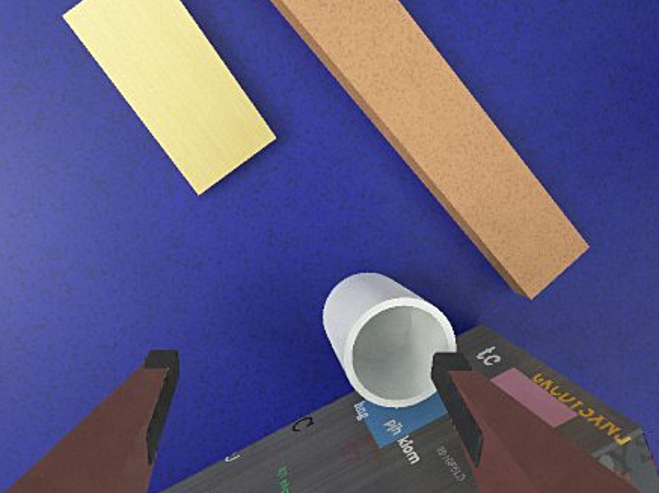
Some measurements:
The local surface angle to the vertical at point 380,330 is 90 deg.
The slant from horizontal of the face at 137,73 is 0 deg.
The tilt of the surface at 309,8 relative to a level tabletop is 0 deg.
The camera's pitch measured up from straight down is 16 deg.
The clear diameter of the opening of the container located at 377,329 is 29 mm.
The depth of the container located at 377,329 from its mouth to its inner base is 27 mm.
